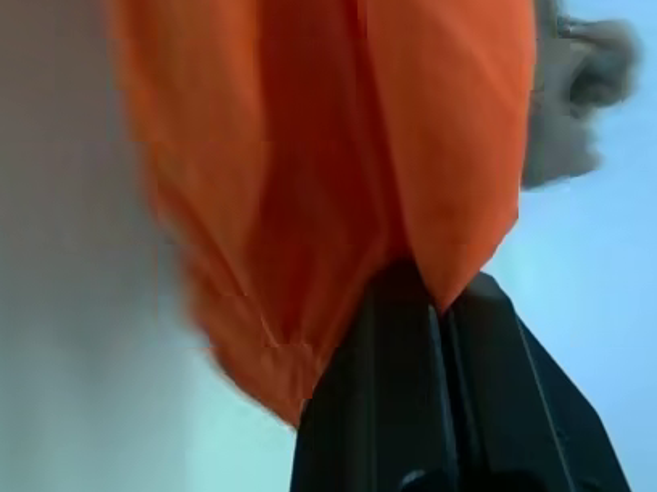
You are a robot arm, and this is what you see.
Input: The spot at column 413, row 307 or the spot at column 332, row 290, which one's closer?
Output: The spot at column 413, row 307
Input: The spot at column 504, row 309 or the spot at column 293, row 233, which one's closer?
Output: The spot at column 504, row 309
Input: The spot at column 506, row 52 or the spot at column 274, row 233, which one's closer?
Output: The spot at column 506, row 52
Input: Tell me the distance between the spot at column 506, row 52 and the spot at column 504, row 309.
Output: 31 mm
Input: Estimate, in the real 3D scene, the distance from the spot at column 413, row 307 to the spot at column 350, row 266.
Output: 20 mm
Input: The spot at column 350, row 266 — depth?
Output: 91 mm
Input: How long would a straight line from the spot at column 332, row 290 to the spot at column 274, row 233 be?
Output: 13 mm
